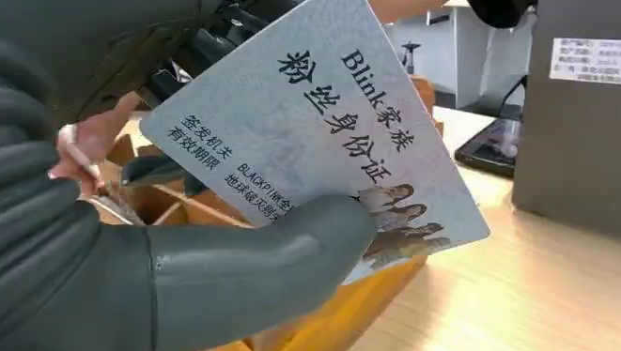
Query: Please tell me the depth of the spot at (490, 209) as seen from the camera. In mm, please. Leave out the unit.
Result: 386
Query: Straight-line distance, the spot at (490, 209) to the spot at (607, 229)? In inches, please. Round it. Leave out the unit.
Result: 4
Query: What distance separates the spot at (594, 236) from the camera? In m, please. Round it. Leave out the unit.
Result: 0.33
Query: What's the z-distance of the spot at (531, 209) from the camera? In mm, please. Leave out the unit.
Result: 367
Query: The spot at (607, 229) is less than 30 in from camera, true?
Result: yes
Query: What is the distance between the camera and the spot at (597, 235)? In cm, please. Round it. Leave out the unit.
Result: 33
